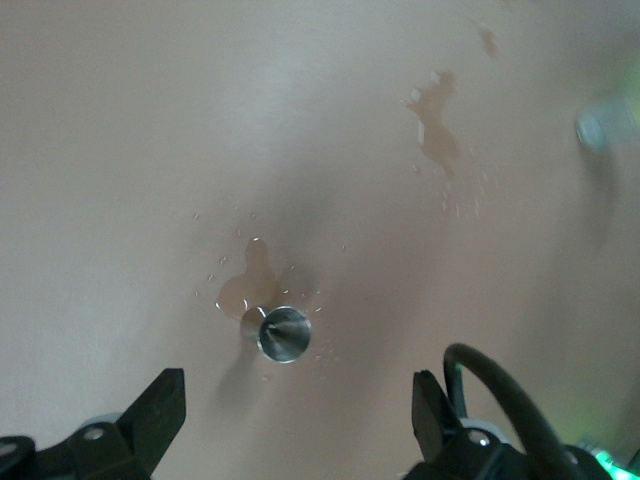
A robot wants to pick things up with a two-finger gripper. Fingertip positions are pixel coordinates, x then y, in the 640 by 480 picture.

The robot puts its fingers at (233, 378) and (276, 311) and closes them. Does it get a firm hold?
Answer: No

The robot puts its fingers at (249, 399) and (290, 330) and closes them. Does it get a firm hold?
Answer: No

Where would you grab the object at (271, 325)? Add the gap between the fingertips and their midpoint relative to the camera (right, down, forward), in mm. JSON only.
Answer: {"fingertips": [[266, 368], [294, 298]], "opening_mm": 70, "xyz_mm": [-40, 84, 369]}

